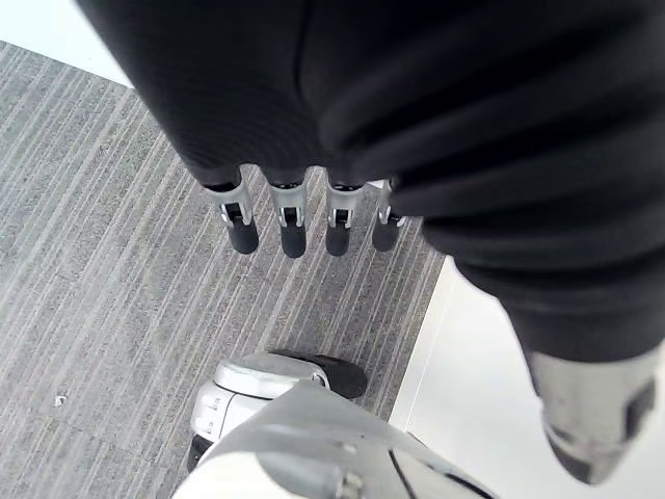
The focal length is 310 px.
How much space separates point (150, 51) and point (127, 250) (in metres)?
0.604

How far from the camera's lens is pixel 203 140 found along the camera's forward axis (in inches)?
3.21

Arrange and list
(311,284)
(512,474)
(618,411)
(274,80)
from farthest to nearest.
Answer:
1. (311,284)
2. (512,474)
3. (618,411)
4. (274,80)

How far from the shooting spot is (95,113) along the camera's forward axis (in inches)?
22.69

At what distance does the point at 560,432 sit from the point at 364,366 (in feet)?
1.505

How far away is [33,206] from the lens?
0.548m

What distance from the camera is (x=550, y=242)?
0.062 meters

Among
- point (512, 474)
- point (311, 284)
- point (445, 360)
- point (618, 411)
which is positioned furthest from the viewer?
point (311, 284)

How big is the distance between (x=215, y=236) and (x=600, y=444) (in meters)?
0.566

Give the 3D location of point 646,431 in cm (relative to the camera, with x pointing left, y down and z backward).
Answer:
(-20.8, 11.9, -21.2)

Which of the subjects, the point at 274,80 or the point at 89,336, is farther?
the point at 89,336

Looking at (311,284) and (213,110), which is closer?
(213,110)

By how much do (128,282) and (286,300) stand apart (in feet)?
0.901

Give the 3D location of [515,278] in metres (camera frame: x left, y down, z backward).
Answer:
(-0.040, 0.004, -0.073)

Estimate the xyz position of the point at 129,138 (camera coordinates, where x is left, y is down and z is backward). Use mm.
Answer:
(392, -220, -576)

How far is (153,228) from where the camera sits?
1.835 ft

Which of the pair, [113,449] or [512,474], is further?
[113,449]

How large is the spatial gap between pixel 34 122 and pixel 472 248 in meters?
0.808

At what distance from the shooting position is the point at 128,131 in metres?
0.578

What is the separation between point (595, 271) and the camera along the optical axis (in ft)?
0.207

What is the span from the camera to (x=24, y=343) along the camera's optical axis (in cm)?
52.3

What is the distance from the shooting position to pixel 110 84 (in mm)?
586

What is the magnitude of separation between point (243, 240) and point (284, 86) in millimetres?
130
